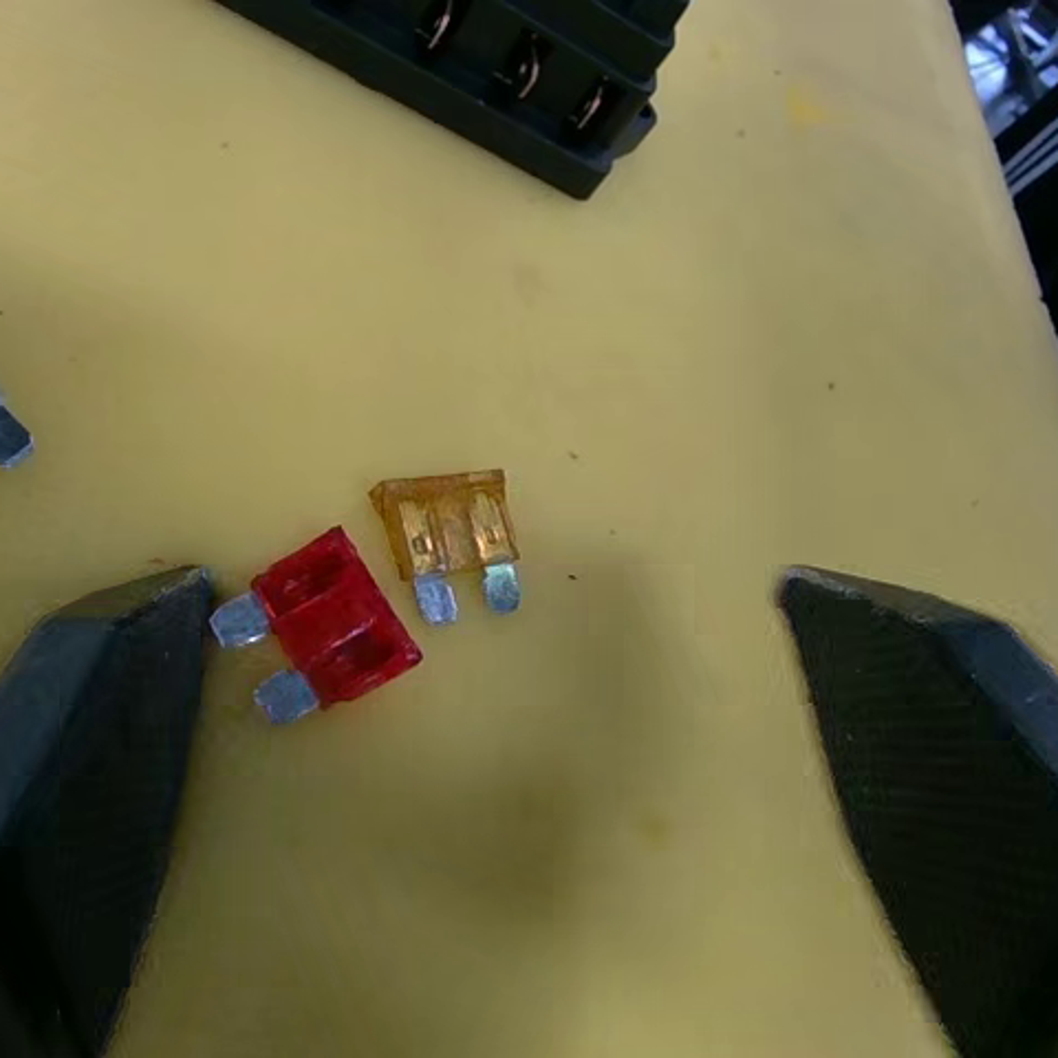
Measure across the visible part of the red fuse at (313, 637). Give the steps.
Actual span: about 1.8 cm
Edges: (269, 566), (351, 697)
Apparent span = sqrt((351 - 269)^2 + (697 - 566)^2) = 155 px
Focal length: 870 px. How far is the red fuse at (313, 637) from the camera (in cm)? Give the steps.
Depth = focal length * actual span / apparent span = 870 * 1.8 / 155 = 10.1 cm
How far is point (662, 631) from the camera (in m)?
0.125
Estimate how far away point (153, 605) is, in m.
0.081
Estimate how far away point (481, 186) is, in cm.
15.1
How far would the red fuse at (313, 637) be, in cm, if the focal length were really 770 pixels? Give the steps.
Depth = focal length * actual span / apparent span = 770 * 1.8 / 155 = 8.9 cm
